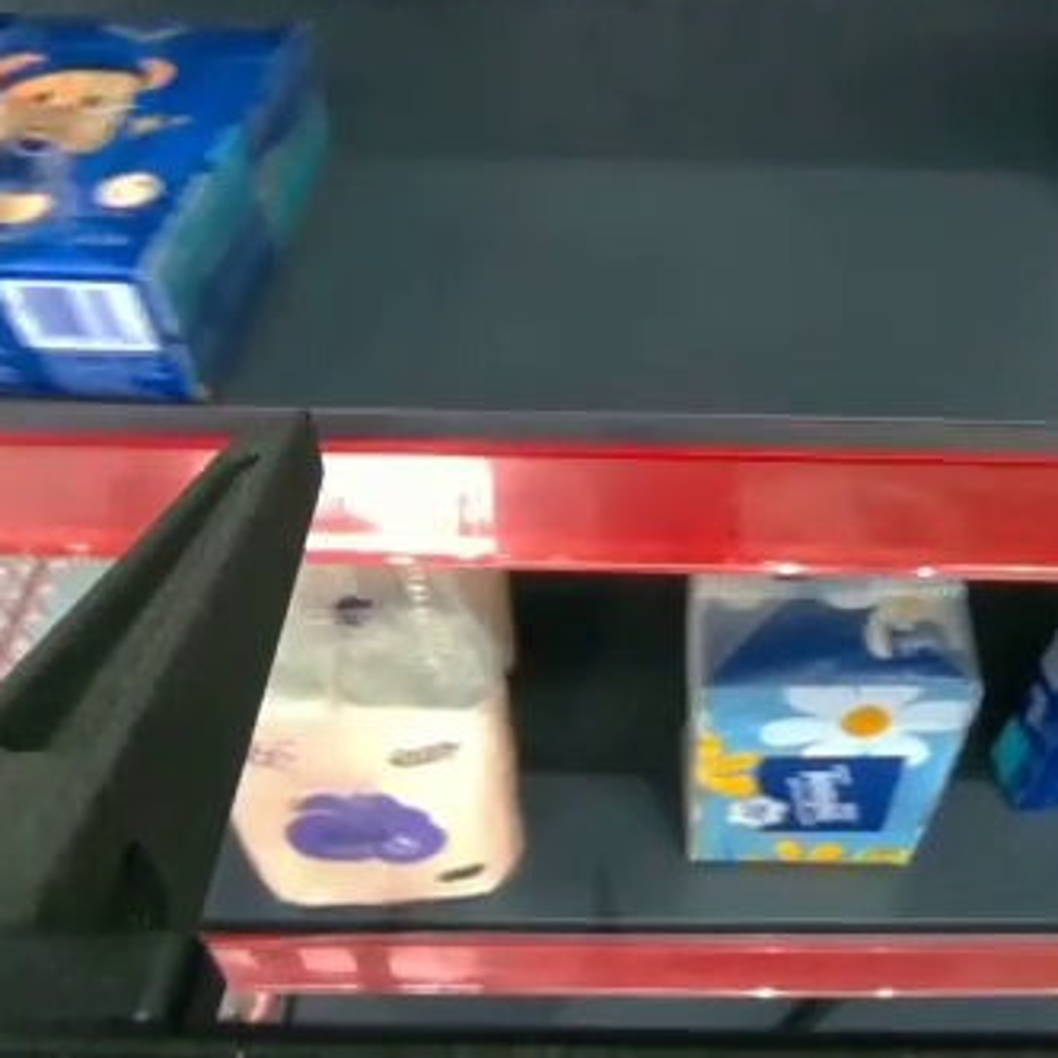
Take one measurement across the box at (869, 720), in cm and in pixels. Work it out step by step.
Physical size: about 13.7 cm
Edges: (693, 720), (970, 720)
Size in the image = 970 - 693 = 277 px
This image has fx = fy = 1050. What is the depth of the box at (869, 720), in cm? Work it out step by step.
Depth = focal length * physical size / size in the image = 1050 * 13.7 / 277 = 51.9 cm
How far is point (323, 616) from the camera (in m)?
0.515
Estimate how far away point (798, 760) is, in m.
0.543
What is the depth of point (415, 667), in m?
0.513
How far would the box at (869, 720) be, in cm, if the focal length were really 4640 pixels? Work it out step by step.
Depth = focal length * physical size / size in the image = 4640 * 13.7 / 277 = 229.5 cm
